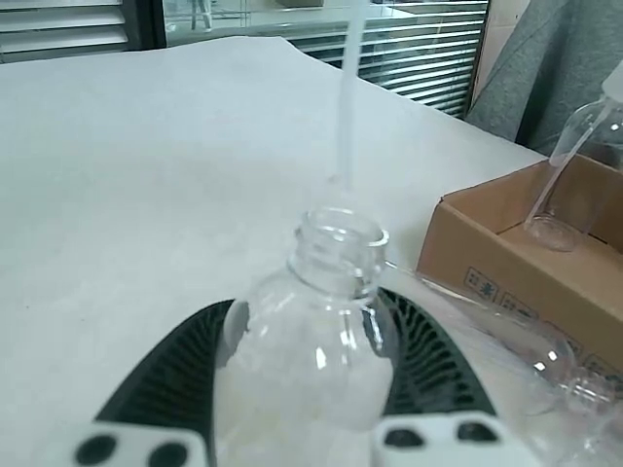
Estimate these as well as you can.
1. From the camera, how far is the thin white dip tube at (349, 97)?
55.1 centimetres
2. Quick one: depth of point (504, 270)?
24.0 centimetres
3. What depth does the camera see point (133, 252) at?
28.8 centimetres
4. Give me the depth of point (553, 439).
20.4 centimetres
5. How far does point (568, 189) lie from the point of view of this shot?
33.0 centimetres
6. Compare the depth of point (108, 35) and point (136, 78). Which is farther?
point (108, 35)
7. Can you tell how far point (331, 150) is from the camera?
43.7 centimetres
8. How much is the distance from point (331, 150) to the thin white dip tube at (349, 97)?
14.6 centimetres
